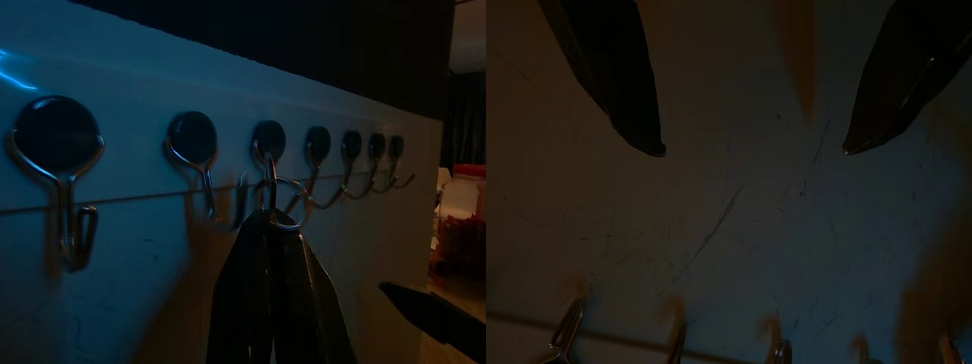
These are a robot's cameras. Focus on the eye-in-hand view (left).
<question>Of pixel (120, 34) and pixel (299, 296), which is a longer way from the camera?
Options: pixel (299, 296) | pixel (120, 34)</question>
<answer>pixel (120, 34)</answer>
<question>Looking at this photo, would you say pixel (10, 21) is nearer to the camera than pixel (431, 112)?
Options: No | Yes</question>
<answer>Yes</answer>
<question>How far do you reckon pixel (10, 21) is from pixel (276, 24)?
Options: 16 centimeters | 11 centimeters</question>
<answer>11 centimeters</answer>
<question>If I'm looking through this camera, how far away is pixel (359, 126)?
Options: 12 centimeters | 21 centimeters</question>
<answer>21 centimeters</answer>
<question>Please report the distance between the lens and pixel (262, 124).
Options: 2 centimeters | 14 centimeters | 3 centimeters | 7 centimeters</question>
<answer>14 centimeters</answer>
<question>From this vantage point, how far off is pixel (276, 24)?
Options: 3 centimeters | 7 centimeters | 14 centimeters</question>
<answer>14 centimeters</answer>
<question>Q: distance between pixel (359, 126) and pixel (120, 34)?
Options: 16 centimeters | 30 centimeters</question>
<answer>16 centimeters</answer>
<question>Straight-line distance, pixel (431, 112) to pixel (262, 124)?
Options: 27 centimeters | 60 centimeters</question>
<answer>27 centimeters</answer>
